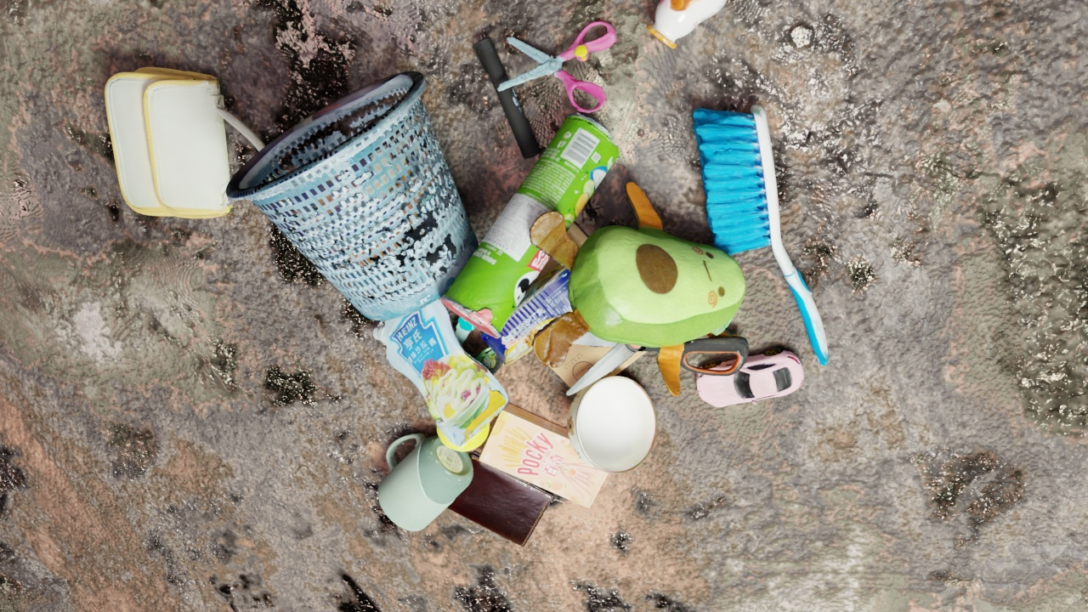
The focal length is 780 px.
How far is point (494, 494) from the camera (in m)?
1.025
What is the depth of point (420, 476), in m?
0.964
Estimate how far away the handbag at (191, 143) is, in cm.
88.9
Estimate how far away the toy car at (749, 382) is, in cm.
90.6
